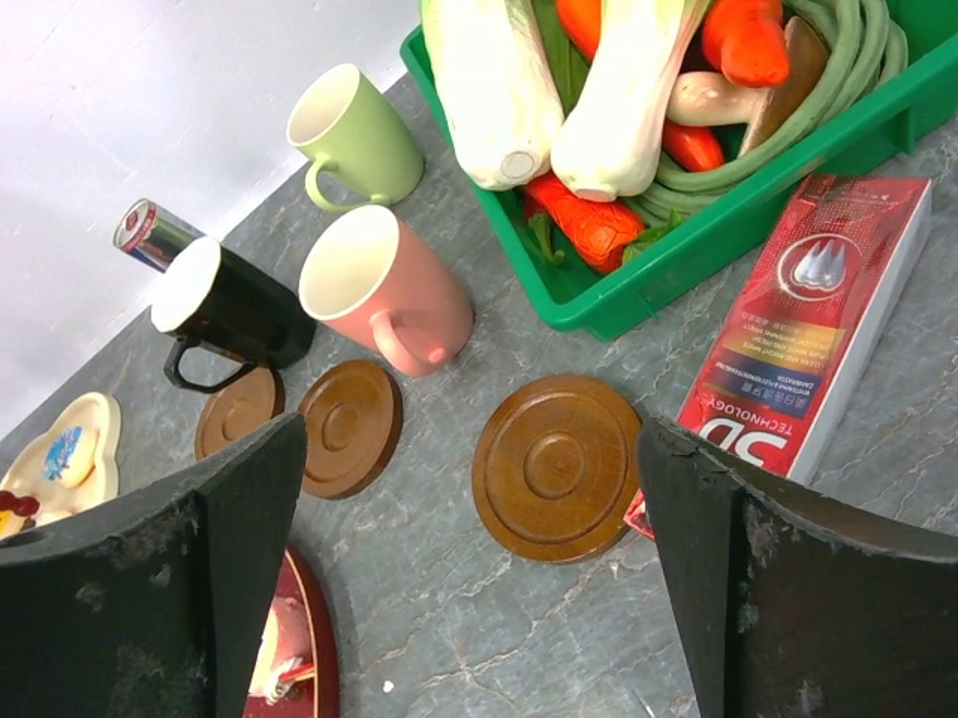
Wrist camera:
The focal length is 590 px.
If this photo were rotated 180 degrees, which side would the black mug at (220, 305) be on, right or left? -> right
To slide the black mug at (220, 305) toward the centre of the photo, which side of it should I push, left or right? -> left
